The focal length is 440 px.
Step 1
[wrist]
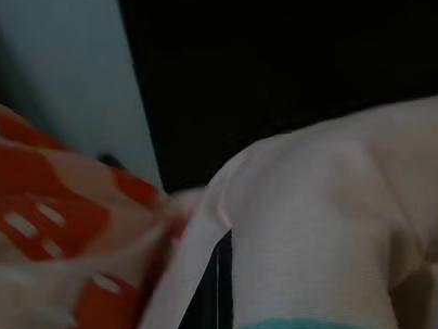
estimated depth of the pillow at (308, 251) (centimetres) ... 7
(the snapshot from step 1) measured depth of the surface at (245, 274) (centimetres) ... 7
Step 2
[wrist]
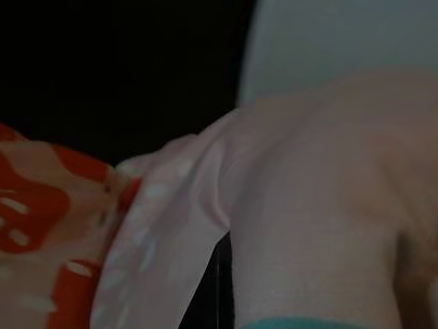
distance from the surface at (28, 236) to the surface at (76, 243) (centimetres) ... 2
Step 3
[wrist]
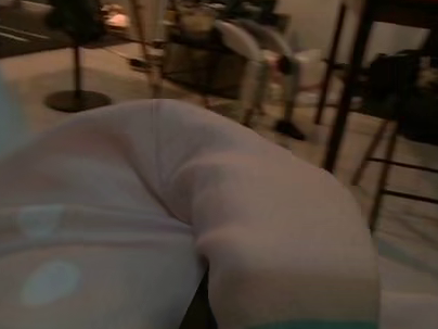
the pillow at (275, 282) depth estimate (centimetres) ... 6
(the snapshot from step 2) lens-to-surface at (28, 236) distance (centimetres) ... 17
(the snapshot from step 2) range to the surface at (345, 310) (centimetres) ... 6
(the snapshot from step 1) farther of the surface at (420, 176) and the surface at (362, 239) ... surface at (420, 176)
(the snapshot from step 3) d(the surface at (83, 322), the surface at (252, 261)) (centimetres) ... 5
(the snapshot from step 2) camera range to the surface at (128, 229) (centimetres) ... 17
